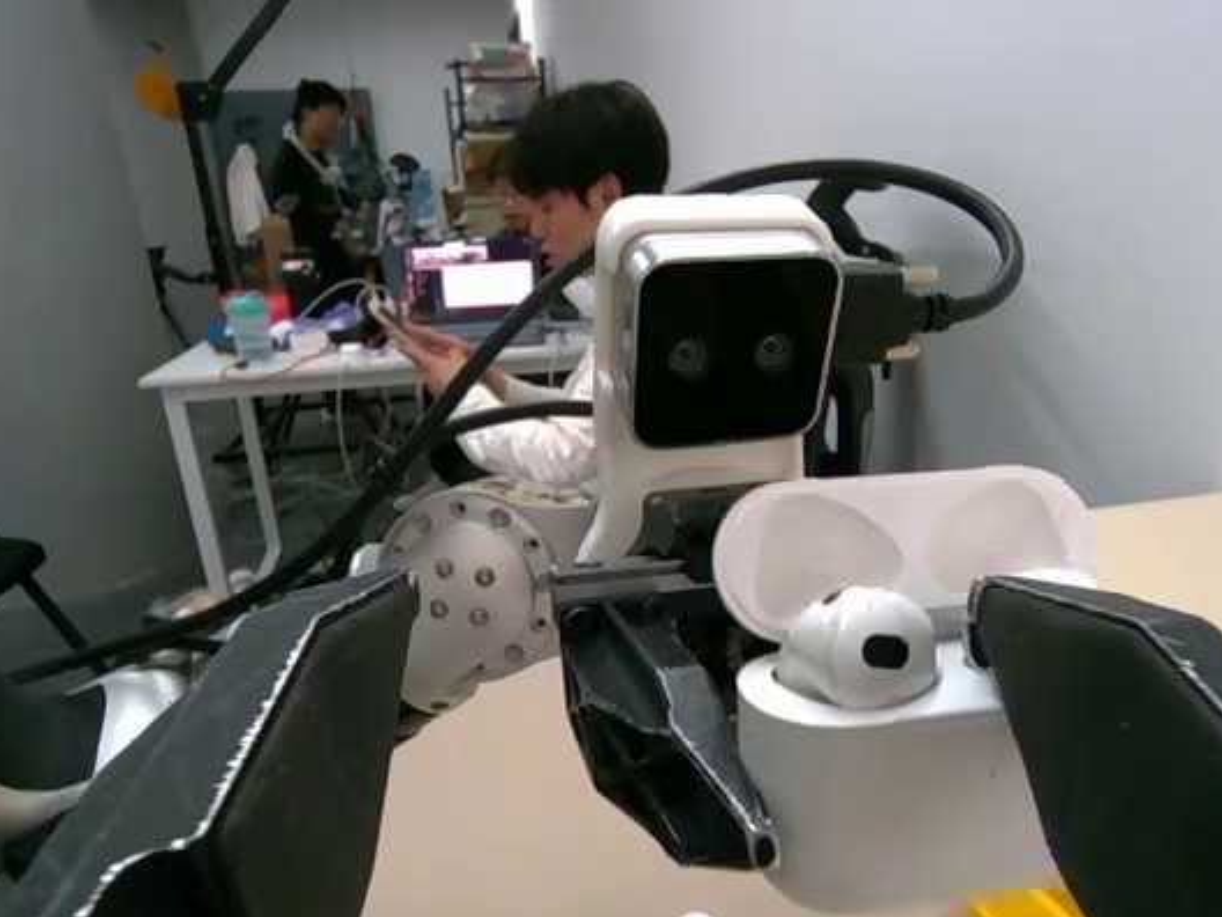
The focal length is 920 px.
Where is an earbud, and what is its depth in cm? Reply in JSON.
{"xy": [862, 647], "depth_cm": 10.8}
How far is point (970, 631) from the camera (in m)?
0.110
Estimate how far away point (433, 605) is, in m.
0.259
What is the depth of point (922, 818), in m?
0.112
